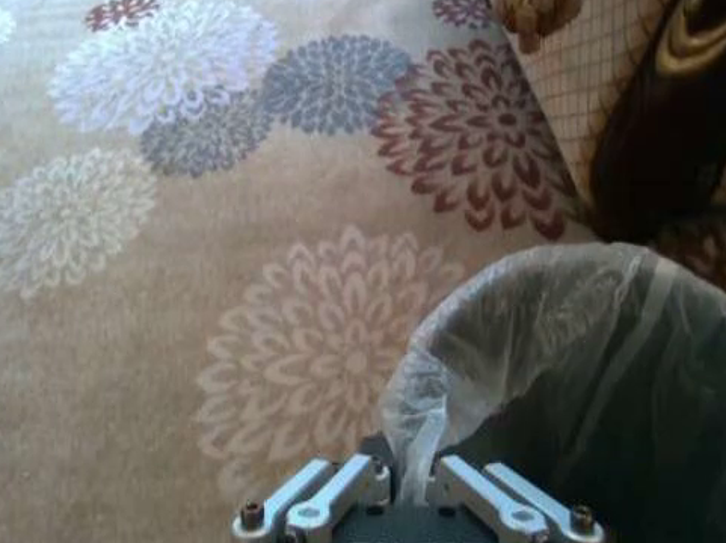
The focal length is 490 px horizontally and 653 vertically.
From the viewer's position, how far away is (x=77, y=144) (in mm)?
1068

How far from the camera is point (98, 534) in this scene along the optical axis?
1.887ft

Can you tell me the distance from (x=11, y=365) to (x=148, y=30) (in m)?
0.890

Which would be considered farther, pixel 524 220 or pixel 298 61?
pixel 298 61

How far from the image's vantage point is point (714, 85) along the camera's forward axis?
0.667 meters

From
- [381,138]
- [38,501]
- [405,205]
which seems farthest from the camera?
[381,138]

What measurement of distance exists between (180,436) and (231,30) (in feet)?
3.164

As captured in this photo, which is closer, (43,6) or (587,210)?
(587,210)

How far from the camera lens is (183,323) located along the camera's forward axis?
0.757 metres

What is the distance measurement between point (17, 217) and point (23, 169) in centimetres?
13.3

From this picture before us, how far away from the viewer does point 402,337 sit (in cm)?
71.1

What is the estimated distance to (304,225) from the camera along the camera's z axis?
87.0 cm

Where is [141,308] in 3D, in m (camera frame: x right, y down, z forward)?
(-0.352, 0.044, 0.780)

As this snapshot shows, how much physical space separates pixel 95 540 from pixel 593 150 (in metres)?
0.800

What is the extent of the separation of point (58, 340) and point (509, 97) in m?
0.919

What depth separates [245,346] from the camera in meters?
0.722

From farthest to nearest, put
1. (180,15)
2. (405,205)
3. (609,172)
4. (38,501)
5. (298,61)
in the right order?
(180,15) → (298,61) → (405,205) → (609,172) → (38,501)

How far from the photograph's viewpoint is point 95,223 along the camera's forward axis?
0.911 m

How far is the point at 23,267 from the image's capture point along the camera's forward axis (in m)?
0.855

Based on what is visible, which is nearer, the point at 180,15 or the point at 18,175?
the point at 18,175

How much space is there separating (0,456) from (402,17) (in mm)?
1130

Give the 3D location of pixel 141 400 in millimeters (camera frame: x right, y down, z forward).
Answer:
(-308, 134, 679)

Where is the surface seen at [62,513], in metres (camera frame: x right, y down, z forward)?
(-0.366, 0.221, 0.593)
